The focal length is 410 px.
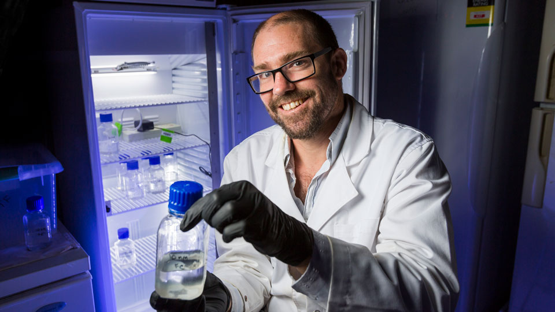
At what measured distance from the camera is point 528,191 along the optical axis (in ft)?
6.84

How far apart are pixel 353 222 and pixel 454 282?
0.36m

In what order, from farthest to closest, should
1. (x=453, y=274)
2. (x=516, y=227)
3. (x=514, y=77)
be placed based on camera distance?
(x=516, y=227) > (x=514, y=77) > (x=453, y=274)

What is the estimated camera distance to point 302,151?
1.62 metres

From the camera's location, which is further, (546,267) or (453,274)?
(546,267)

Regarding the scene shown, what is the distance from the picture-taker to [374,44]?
194 centimetres

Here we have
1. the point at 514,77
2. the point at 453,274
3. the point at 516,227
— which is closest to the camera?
the point at 453,274

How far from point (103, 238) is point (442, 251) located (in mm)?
1549

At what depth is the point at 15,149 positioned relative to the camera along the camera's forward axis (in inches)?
75.2

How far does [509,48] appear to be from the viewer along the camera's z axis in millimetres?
1956

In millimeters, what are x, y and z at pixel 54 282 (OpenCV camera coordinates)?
(-903, 512, 1668)

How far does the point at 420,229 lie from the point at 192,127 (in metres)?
1.85

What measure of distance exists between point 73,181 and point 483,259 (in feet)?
7.00

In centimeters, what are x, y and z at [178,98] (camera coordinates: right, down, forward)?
(-61, -35, 253)

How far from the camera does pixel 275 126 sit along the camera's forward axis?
71.1 inches

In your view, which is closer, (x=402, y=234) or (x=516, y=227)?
(x=402, y=234)

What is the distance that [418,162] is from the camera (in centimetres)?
130

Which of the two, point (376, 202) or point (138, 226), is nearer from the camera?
point (376, 202)

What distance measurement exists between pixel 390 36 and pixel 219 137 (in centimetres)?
115

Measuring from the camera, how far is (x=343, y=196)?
137 centimetres

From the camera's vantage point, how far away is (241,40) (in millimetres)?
2270

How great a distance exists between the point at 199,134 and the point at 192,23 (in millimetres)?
696

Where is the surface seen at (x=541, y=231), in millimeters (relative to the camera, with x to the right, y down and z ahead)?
(1321, 380, 2057)
